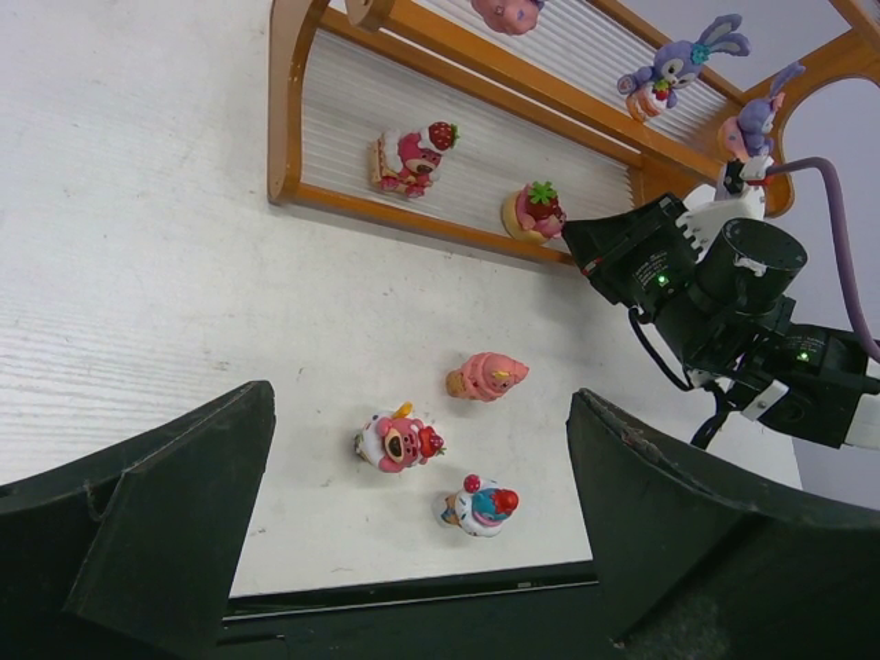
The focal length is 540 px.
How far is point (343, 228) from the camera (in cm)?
42.4
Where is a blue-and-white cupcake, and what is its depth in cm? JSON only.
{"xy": [481, 508], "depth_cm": 35.9}
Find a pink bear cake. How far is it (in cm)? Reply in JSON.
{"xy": [400, 440], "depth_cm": 33.2}
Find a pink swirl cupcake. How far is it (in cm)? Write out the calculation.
Pixel: (484, 376)
Opposite edges: (470, 356), (500, 396)
Size in pixels = √((500 − 470)² + (396 − 356)²) = 50 px
True size ≈ 3.7 cm
Distance = focal length × true size / size in pixels = 540 × 3.7 / 50 = 40.0 cm
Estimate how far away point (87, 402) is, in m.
0.296
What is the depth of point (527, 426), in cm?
48.6
